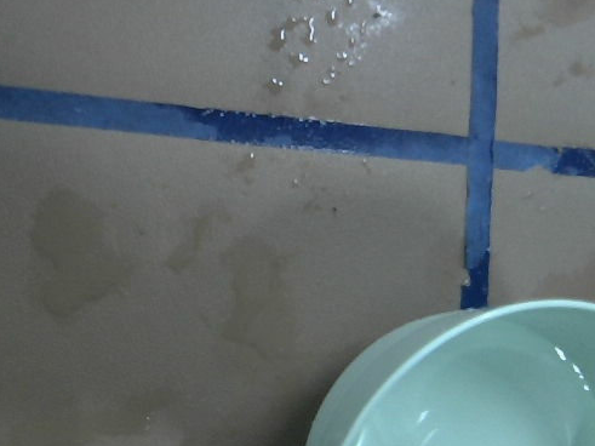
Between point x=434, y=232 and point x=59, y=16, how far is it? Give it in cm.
They're about 13.4 centimeters apart.

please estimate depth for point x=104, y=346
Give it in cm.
The depth is 16.2 centimeters.

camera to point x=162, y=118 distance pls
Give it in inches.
I'd say 6.6 inches.

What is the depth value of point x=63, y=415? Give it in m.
Roughly 0.158 meters.

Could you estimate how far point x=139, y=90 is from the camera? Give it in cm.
Looks like 16.5 centimeters.

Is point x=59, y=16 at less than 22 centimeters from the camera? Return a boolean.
true

